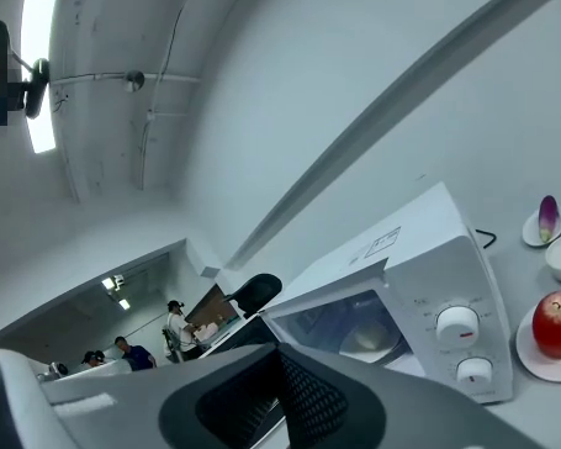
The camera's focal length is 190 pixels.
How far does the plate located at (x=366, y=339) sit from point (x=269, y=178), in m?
1.39 metres
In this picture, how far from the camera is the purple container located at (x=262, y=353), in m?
This image doesn't seem to have a purple container in it.
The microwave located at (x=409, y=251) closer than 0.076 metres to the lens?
No
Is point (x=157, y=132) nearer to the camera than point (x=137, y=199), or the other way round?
Point (x=157, y=132)
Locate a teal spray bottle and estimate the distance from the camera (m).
I don't see any teal spray bottle in this image.
